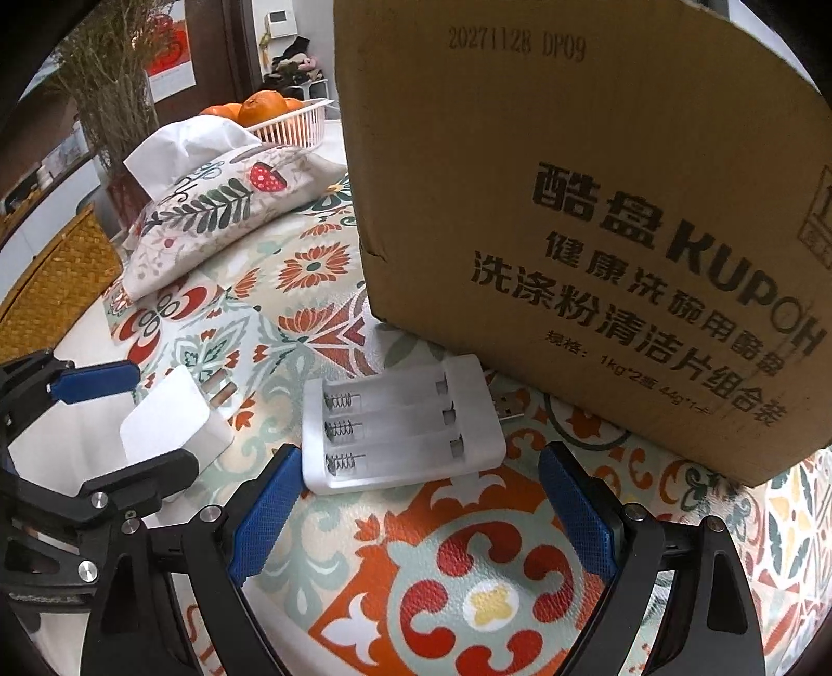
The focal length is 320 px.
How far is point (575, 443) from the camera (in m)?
0.119
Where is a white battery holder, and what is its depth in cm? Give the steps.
Location: (420, 423)
Opposite edges: (302, 441), (495, 410)
Apparent size = sqrt((495 - 302)**2 + (441 - 410)**2) = 195 px
True size ~ 7.2 cm
Depth = focal length * true size / apparent size = 320 * 7.2 / 195 = 11.8 cm
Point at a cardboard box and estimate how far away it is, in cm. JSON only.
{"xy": [593, 193], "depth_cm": 6.1}
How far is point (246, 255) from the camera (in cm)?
21.6
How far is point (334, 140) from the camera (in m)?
0.418
